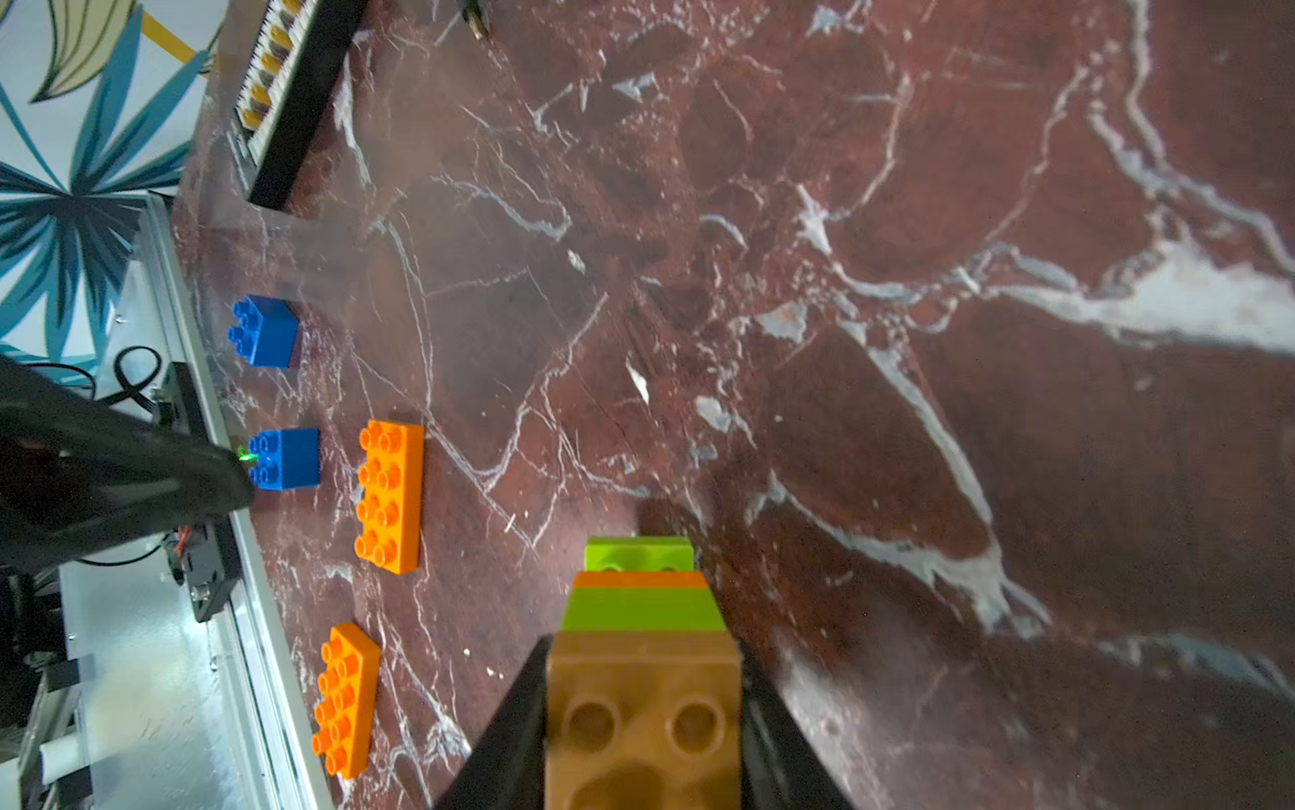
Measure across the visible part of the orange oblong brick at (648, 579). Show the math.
Physical span ≈ 3.1 cm
Opposite edges: (574, 579), (705, 579)
Span in pixels = 705 - 574 = 131 px
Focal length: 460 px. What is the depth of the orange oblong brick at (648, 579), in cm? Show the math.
Depth = focal length · physical span / span in pixels = 460 · 3.1 / 131 = 10.9 cm
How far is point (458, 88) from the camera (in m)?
0.20
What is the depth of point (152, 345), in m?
0.45
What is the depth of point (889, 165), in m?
0.11
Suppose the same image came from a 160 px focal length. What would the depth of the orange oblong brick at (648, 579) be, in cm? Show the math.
Depth = focal length · physical span / span in pixels = 160 · 3.1 / 131 = 3.8 cm
